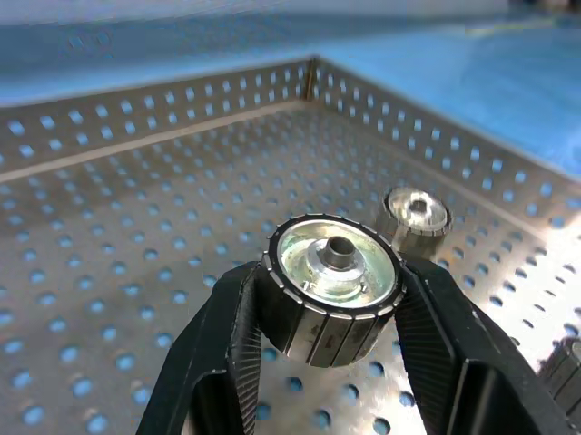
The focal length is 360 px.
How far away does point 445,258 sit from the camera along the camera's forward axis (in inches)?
8.30

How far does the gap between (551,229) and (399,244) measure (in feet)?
0.362

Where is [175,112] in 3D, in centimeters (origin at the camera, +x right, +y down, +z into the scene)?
(-9.1, -8.4, 28.2)

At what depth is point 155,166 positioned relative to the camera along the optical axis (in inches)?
10.07

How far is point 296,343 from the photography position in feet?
0.298

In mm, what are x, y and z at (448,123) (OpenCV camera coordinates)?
(113, -69, 256)

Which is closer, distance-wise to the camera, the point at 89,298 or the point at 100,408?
the point at 100,408

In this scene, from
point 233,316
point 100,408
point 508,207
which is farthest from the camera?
point 508,207

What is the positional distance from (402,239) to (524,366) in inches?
5.13

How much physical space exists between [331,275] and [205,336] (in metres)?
0.035

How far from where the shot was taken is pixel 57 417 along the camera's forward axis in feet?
0.425

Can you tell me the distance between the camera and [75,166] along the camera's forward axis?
0.243 m

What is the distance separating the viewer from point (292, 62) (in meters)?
0.332

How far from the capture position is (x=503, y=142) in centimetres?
23.5

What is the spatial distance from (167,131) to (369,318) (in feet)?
0.813

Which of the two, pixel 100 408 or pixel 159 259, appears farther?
pixel 159 259

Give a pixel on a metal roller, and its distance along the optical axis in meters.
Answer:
(331, 290), 0.089 meters

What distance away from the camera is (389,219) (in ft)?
0.634
